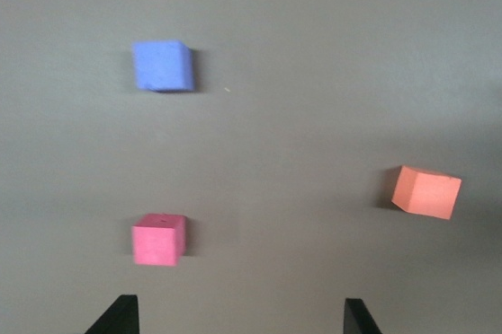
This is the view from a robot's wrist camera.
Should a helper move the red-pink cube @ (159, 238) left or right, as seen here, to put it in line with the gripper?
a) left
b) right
b
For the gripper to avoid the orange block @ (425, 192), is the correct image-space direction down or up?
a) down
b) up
a
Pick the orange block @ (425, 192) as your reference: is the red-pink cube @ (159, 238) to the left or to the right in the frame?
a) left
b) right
a
